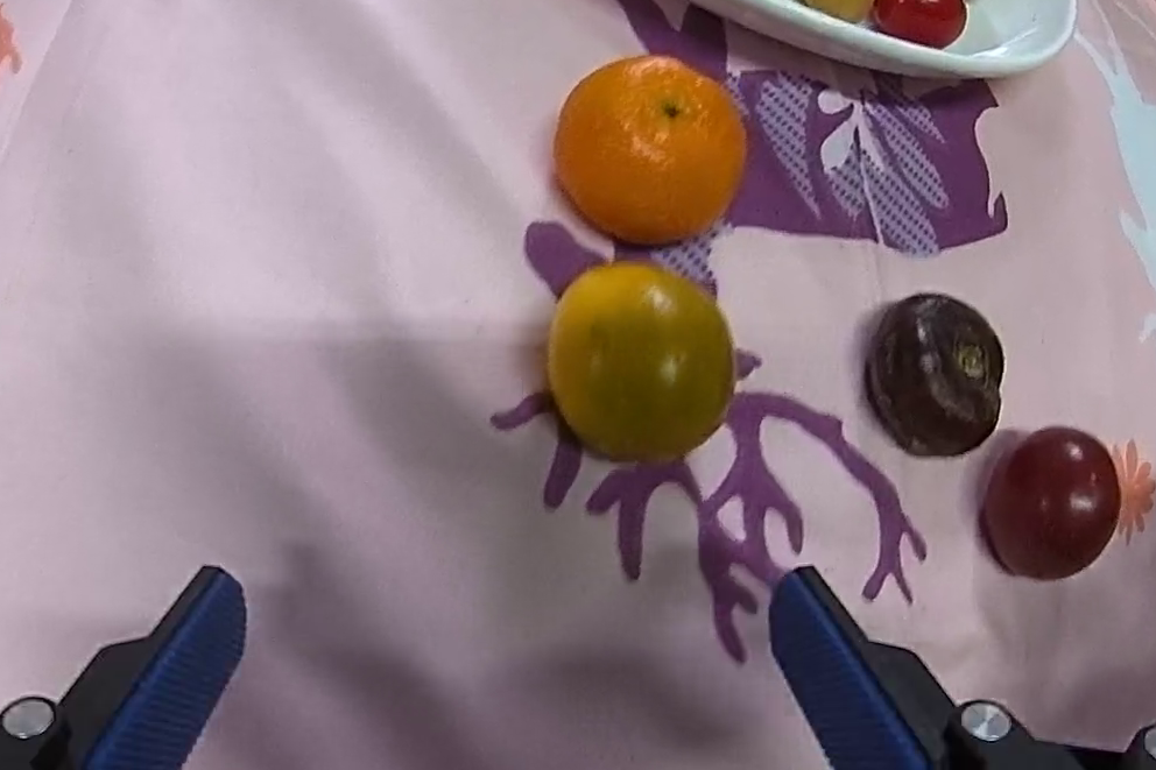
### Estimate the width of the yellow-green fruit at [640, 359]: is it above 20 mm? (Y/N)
Y.

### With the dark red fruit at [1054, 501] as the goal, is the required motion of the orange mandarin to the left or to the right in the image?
right

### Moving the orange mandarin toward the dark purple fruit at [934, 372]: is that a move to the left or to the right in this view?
right

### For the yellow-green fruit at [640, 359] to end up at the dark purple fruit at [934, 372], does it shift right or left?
right

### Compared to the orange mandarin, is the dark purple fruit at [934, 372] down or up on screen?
down

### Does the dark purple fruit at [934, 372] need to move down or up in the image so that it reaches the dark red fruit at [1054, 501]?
down

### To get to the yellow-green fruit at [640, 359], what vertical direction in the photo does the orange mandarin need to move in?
down

